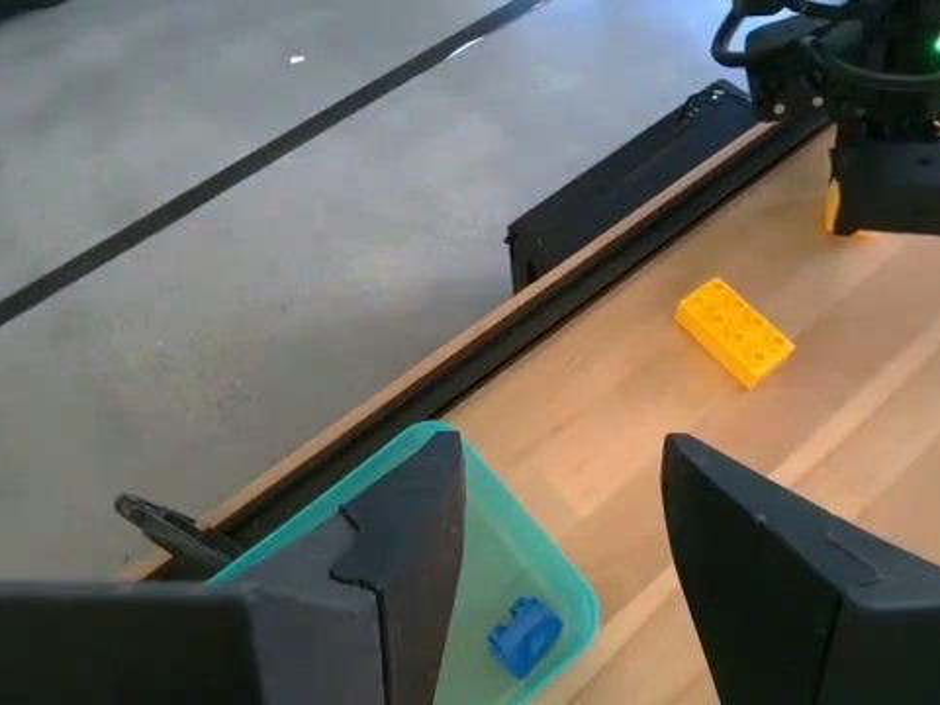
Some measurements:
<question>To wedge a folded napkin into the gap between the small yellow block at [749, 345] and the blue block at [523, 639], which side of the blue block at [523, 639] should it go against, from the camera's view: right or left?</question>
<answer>right</answer>
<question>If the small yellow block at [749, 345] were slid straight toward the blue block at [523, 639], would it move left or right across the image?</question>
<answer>left</answer>
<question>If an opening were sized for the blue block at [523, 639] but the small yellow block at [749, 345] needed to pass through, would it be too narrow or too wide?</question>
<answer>too narrow</answer>
